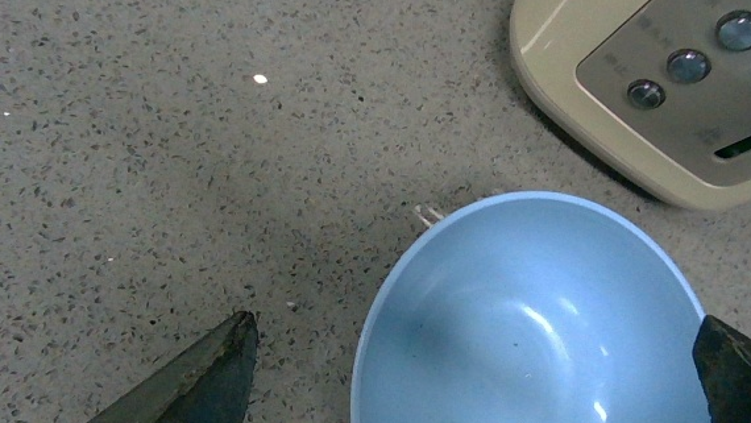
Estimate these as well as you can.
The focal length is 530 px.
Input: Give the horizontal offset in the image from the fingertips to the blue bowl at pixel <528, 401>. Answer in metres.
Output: right 0.034
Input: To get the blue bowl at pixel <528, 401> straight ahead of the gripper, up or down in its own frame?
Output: down
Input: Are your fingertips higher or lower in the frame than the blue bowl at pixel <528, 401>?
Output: higher
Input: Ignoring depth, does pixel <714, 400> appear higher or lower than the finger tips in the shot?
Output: lower
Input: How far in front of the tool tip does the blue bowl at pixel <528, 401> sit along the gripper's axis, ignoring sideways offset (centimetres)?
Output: 7.5
